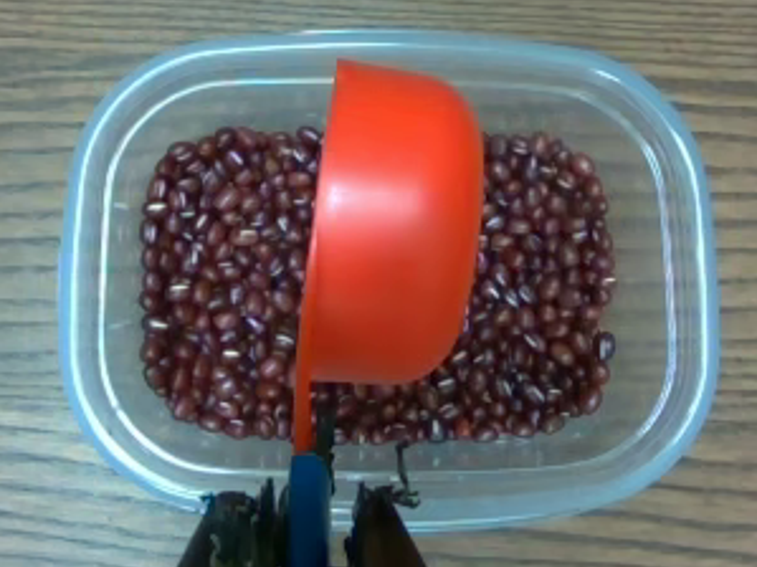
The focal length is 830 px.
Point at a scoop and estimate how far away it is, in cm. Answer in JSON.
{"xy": [391, 269], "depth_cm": 13.1}
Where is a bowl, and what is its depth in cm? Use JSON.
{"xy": [244, 79], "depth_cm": 20.9}
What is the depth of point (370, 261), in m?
0.13
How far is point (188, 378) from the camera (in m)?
0.23
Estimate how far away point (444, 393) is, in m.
0.24
